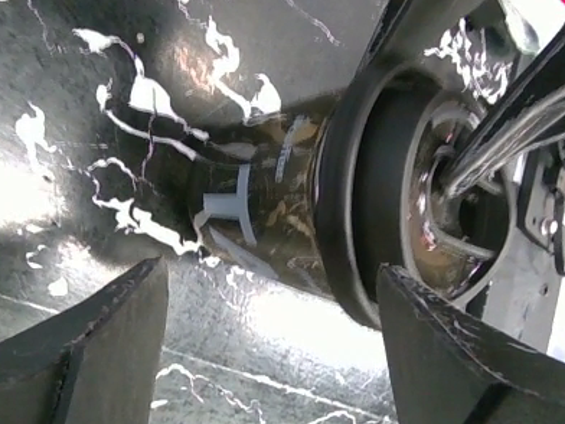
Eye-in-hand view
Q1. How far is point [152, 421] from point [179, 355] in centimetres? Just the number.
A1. 2.8

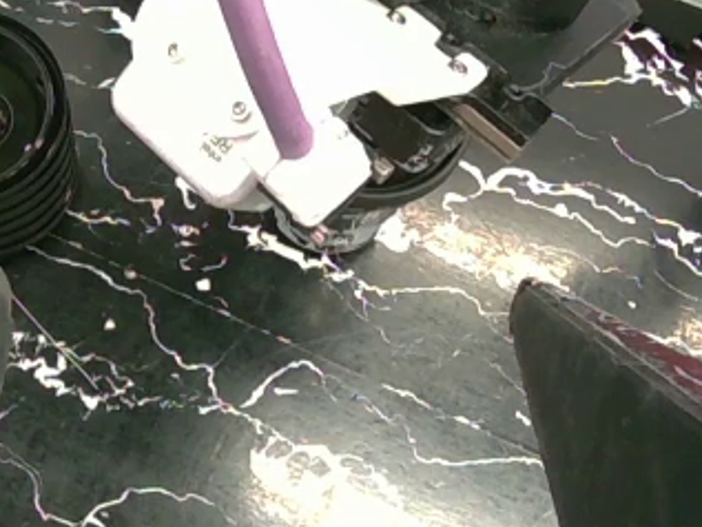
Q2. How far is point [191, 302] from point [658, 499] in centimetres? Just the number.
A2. 33.7

